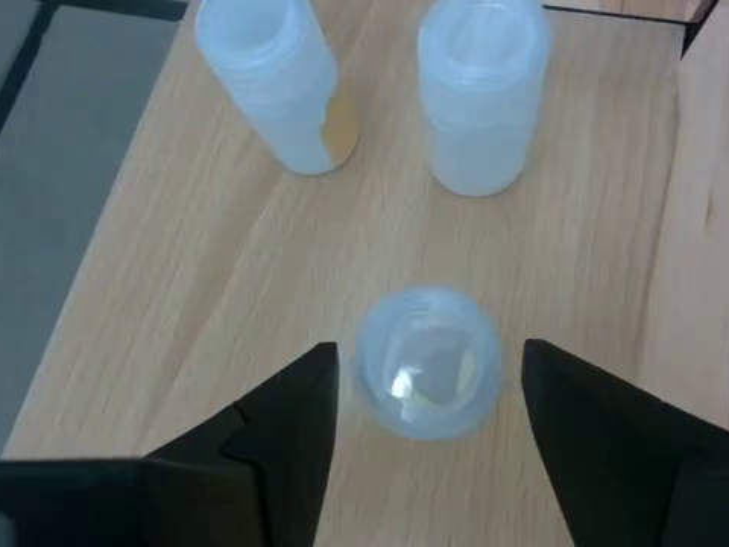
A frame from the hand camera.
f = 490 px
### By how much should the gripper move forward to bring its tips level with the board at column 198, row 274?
68 millimetres more.

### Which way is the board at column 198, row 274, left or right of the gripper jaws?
left

